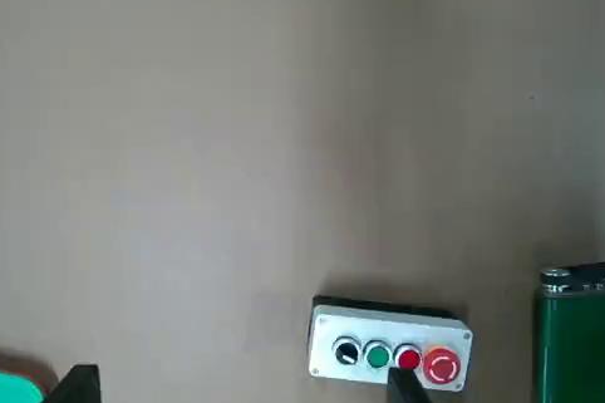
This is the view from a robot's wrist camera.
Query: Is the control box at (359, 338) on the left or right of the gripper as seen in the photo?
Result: Right.
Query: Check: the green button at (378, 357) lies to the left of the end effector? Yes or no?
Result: No.
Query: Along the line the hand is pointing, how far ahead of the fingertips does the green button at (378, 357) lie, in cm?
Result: Around 34.6 cm.
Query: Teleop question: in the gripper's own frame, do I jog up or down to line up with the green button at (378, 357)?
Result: Down.
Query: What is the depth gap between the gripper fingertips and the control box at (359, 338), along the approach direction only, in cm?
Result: Around 35.5 cm.
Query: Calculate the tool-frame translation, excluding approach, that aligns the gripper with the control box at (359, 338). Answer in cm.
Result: Right: 9.5 cm, down: 12.6 cm.
